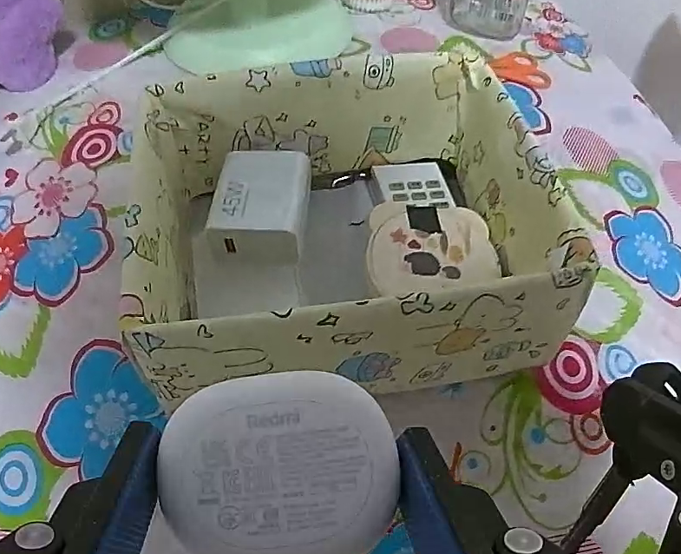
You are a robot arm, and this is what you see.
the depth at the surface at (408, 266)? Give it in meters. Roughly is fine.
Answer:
Somewhere near 0.27 meters.
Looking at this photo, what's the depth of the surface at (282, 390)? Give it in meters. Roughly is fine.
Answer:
The surface at (282, 390) sits about 0.11 meters away.
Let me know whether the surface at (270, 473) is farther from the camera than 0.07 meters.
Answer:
yes
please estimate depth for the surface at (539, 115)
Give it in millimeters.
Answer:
Roughly 411 millimeters from the viewpoint.
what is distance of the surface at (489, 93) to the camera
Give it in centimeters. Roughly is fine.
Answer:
The camera is 28 centimeters from the surface at (489, 93).
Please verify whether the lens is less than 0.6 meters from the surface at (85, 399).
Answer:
yes
